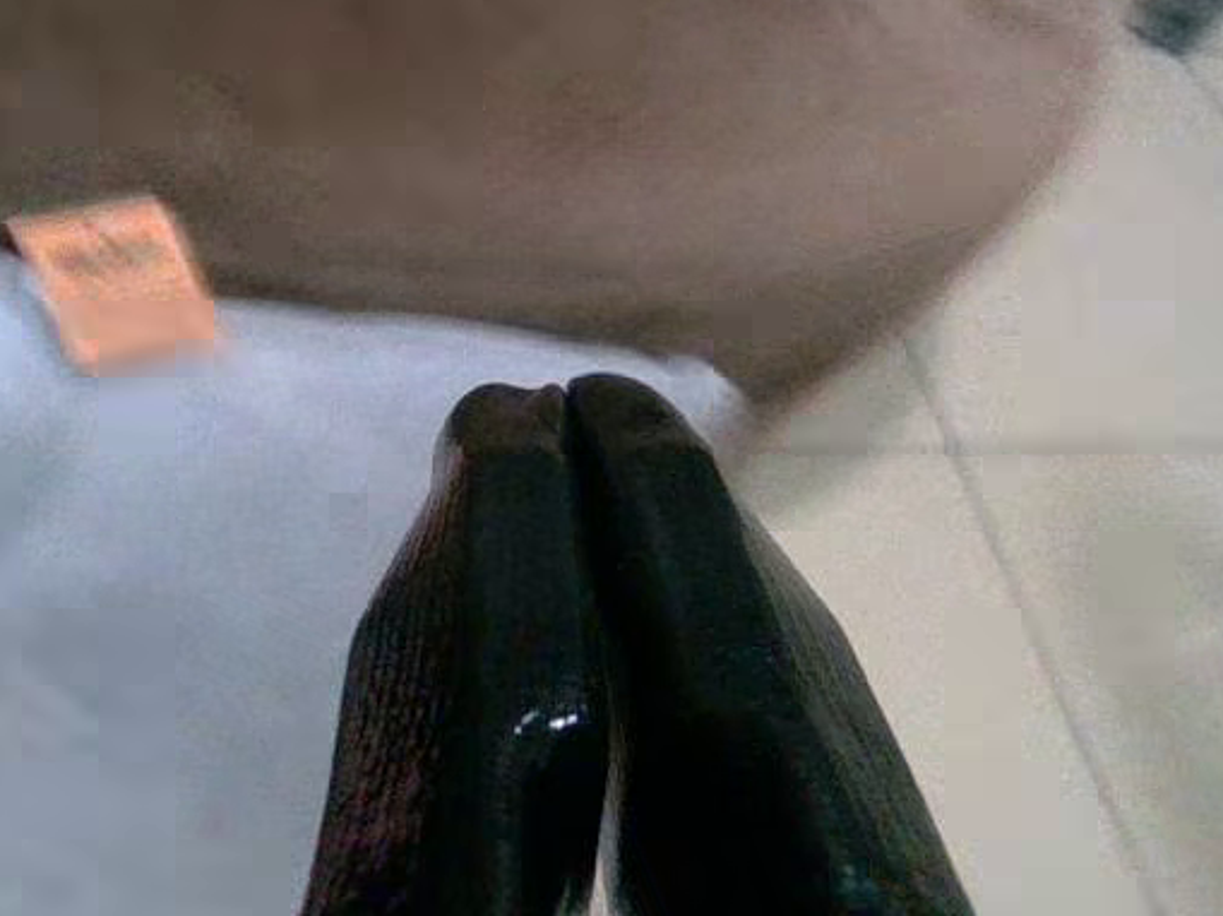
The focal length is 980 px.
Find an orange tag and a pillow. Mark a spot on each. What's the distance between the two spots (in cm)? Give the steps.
Orange tag: pixel (123, 284), depth: about 27.7 cm
Pillow: pixel (138, 556), depth: about 27.1 cm
Offset in the image plane: about 7.6 cm
Depth offset = 27.7 - 27.1 = 0.6 cm
Distance = sqrt(offset in the image plane^2 + depth offset^2) = sqrt(7.6^2 + 0.6^2) = 7.6 cm
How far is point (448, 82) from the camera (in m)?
0.344
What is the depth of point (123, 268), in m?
0.279
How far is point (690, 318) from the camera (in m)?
0.390
